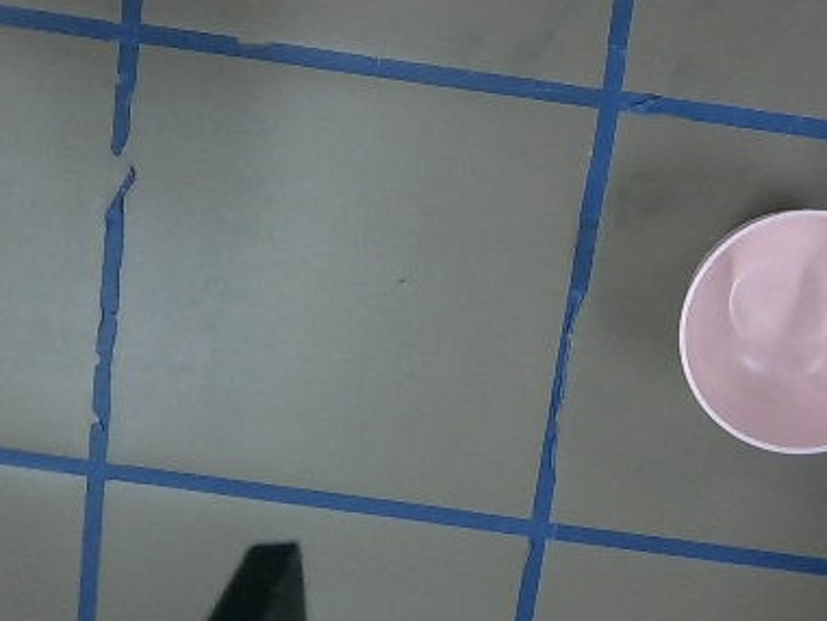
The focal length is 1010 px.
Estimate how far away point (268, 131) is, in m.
0.52
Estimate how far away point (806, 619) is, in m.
0.57
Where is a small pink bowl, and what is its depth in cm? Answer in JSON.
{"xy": [808, 309], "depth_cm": 52.8}
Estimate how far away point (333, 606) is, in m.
0.57
